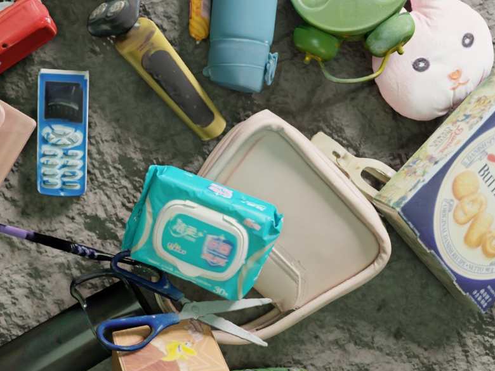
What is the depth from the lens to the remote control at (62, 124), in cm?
58.0
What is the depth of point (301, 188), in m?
0.543
